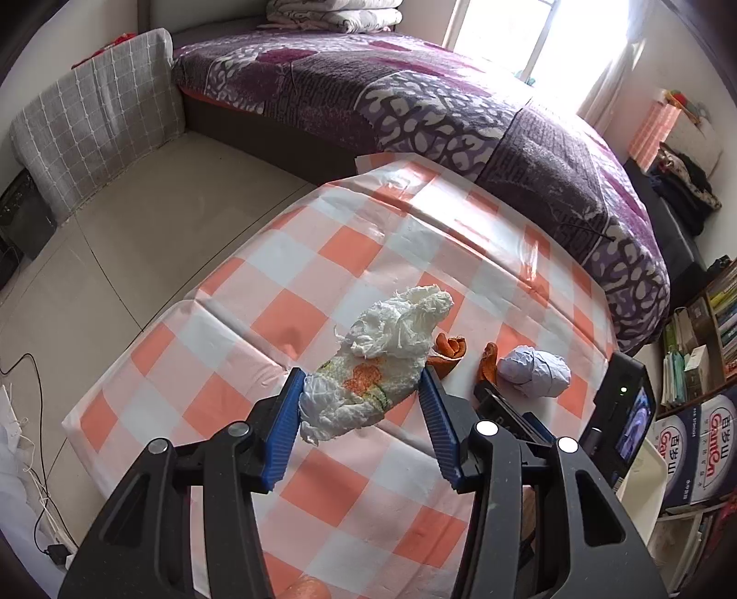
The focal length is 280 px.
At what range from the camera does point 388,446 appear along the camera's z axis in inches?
8.93

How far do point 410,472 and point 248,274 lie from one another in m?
0.251

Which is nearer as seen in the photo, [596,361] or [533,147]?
[596,361]

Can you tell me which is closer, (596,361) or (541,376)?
(541,376)

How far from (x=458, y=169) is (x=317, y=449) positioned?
0.501m

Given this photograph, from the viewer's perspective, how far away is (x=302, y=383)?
11.0 cm

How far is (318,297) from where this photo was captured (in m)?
0.285

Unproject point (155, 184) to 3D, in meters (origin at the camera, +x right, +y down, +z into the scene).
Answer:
(-0.691, -0.402, 0.691)

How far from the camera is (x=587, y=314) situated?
1.139 ft

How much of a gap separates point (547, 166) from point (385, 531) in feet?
1.932

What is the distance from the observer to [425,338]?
0.377 feet

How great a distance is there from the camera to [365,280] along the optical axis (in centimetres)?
30.4

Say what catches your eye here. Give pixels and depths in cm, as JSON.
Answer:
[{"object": "checked tablecloth", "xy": [323, 258], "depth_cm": 30.8}, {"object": "crumpled tissue wad", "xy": [369, 369], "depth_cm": 11.0}]

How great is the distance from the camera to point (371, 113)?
478mm

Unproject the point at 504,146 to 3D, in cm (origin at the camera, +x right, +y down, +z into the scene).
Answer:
(25.5, -28.6, 40.8)

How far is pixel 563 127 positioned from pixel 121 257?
55.22 inches

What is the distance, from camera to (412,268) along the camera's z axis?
32.1 centimetres

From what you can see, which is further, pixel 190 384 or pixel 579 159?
pixel 579 159
